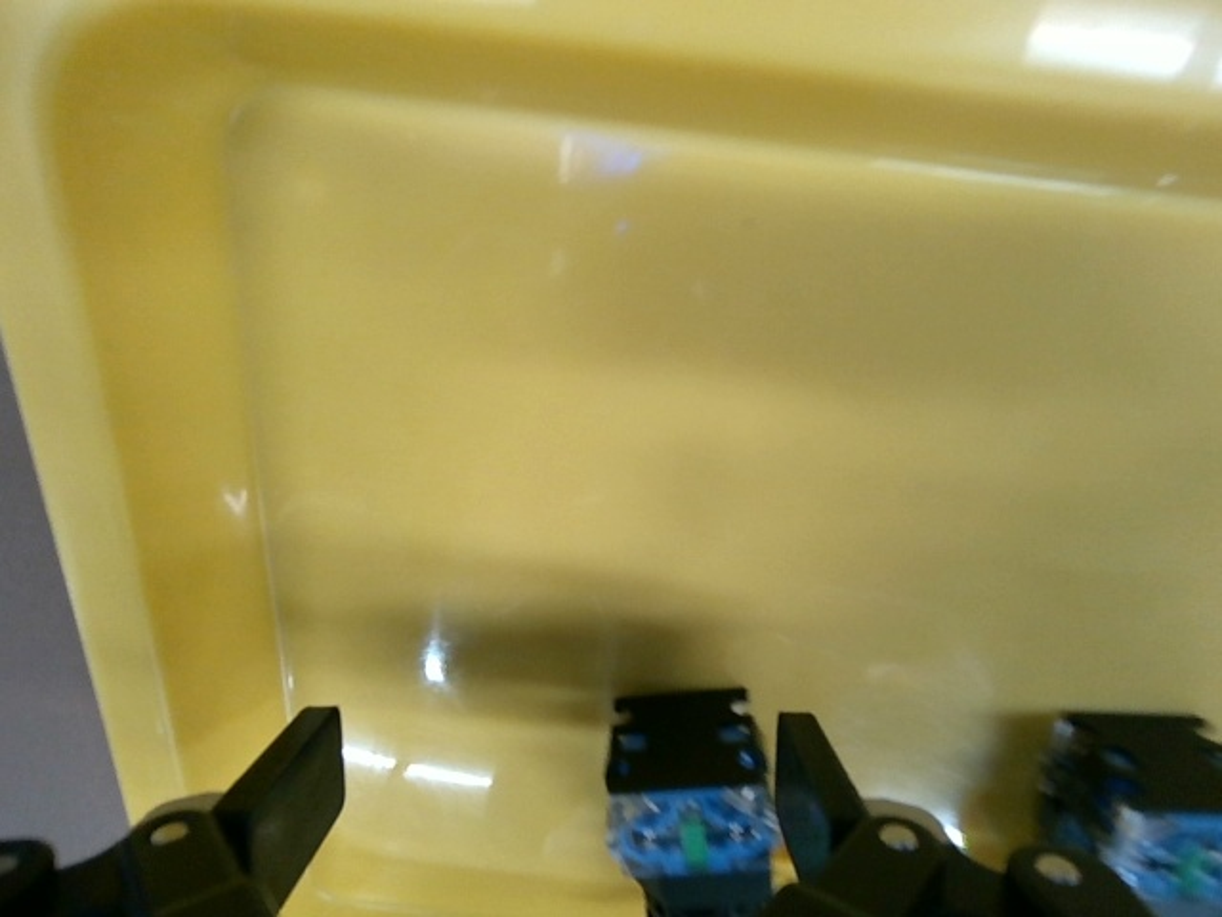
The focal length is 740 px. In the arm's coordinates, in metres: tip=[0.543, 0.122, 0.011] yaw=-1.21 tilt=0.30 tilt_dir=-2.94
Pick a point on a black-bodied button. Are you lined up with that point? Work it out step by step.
Black-bodied button: pixel (686, 784)
Going straight down, the gripper lands at: (573, 686)
Gap right in the picture ≈ 0.026 m
Gap up in the picture ≈ -0.003 m
Picture right, in the arm's axes = (cos(yaw), sin(yaw)) = (cos(-1.21), sin(-1.21)) = (0.353, -0.936)
Picture up, in the arm's axes = (-sin(yaw), cos(yaw)) = (0.936, 0.353)
Move = gap right · picture right + gap up · picture up = 0.026 · (0.353, -0.936) + (-0.003) · (0.936, 0.353) = (0.006, -0.025) m
Target = tip + move = (0.543, 0.122) + (0.006, -0.025) = (0.549, 0.097) m
Distance to move = √(0.006² + (-0.025)²) = 0.026 m
Lined up (within 0.02 m)? 0.026 ≥ 0.02, so no
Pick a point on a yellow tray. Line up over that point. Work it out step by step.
Yellow tray: pixel (571, 381)
Going straight down, the gripper lands at: (573, 686)
Gap right in the picture ≈ 0.002 m
Gap up in the picture ≈ 0.076 m
Picture right, in the arm's axes = (cos(yaw), sin(yaw)) = (cos(-1.21), sin(-1.21)) = (0.353, -0.936)
Picture up, in the arm's axes = (-sin(yaw), cos(yaw)) = (0.936, 0.353)
Move = gap right · picture right + gap up · picture up = 0.002 · (0.353, -0.936) + 0.076 · (0.936, 0.353) = (0.072, 0.025) m
Target = tip + move = (0.543, 0.122) + (0.072, 0.025) = (0.615, 0.147) m
Distance to move = √(0.072² + 0.025²) = 0.076 m
Lined up before moving (within 0.02 m)? 0.076 ≥ 0.02, so no
